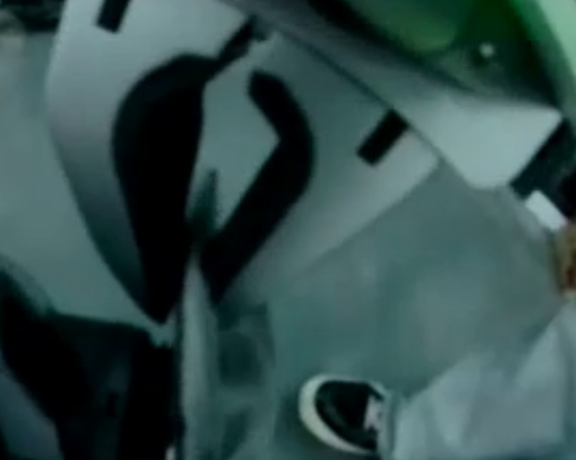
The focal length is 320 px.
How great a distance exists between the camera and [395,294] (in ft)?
2.653

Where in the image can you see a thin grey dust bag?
[200, 377]

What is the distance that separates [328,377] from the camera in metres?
0.530

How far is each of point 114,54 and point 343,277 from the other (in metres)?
0.726

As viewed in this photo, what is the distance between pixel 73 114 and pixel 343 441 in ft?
1.805

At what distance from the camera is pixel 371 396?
499 millimetres

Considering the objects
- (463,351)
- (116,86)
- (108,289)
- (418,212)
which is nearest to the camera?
(116,86)

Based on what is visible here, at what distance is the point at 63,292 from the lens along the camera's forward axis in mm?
521

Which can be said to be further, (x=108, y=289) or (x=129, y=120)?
(x=108, y=289)

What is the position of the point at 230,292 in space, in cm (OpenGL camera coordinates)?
(-2.1, -2.3, -12.0)

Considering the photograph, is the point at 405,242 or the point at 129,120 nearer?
the point at 129,120

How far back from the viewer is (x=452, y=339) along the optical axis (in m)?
0.801

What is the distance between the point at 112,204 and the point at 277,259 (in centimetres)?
6.2

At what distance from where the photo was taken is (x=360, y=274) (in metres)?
0.801

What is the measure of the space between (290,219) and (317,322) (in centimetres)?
58.5

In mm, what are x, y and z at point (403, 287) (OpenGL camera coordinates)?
(291, -131, -835)

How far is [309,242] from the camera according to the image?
11.9cm

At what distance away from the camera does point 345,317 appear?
2.309ft
